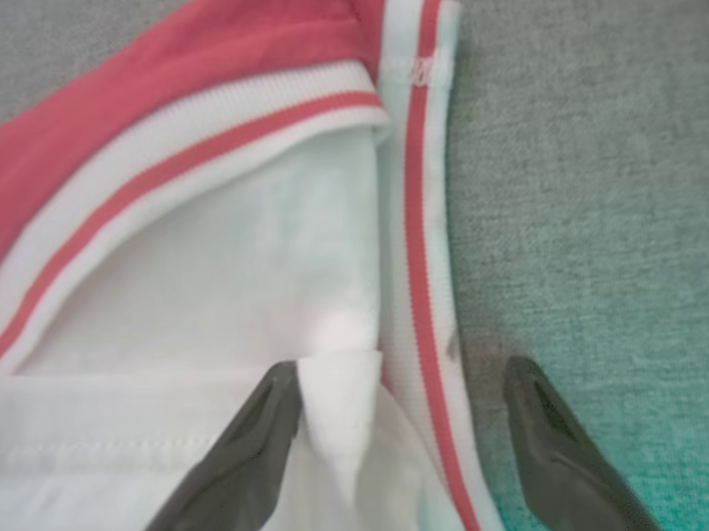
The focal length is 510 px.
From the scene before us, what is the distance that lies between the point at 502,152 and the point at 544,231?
0.060 ft

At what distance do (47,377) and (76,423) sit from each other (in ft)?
0.038

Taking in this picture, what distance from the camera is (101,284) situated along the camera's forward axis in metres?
0.107

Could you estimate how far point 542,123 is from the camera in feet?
0.331

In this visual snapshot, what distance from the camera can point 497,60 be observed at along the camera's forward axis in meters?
0.107

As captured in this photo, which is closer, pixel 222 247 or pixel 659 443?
pixel 659 443

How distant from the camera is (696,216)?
8.7 cm

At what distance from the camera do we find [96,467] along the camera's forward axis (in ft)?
0.333

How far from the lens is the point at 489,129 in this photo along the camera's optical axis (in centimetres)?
10.4

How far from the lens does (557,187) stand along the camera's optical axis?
97mm

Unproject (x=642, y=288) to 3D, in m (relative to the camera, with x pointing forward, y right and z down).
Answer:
(0.087, 0.052, 0.004)

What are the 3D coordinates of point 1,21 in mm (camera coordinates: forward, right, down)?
(166, -105, -72)

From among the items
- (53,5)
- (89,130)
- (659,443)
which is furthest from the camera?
(53,5)

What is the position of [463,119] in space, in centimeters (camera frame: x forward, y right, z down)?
(10.6, 2.2, -3.0)

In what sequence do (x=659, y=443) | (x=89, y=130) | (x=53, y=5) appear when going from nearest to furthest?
(x=659, y=443)
(x=89, y=130)
(x=53, y=5)

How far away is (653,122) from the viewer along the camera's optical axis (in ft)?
0.308

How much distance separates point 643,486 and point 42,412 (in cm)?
11.8

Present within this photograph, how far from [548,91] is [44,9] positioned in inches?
5.68

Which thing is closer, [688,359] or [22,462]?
[688,359]

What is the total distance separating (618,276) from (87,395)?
10.7 centimetres

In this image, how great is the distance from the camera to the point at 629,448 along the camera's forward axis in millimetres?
81

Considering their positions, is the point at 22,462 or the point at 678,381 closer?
the point at 678,381

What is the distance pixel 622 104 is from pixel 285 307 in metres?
0.076
